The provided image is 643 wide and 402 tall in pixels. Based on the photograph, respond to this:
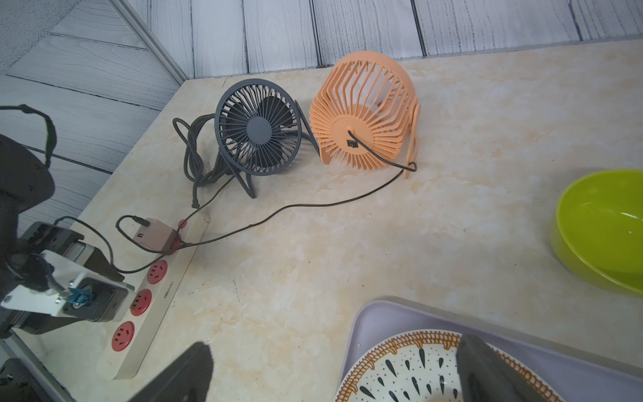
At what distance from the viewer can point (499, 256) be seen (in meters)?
0.254

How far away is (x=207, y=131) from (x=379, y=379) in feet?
1.860

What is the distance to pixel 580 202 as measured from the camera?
23.6cm

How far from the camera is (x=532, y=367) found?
20.2 centimetres

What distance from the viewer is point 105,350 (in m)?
0.317

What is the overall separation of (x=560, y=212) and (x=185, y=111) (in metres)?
0.759

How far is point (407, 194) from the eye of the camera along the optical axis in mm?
322

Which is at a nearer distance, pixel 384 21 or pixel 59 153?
pixel 384 21

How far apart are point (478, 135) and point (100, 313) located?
0.482 metres

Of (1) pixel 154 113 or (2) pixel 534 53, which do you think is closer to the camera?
(2) pixel 534 53

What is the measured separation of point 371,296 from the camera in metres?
0.273

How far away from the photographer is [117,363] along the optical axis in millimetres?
301

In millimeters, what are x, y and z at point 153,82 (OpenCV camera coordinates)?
(-490, -320, 686)

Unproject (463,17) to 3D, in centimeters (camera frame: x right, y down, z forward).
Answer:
(24.0, -28.7, 40.8)

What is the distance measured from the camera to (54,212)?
1.769ft

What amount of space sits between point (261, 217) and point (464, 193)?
297 millimetres

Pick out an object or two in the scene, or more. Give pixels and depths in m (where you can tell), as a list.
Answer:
- thin black cord (314,205)
- green bowl (605,234)
- orange desk fan (363,113): 0.303 m

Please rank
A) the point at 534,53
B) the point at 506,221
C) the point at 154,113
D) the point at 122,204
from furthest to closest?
1. the point at 154,113
2. the point at 122,204
3. the point at 534,53
4. the point at 506,221
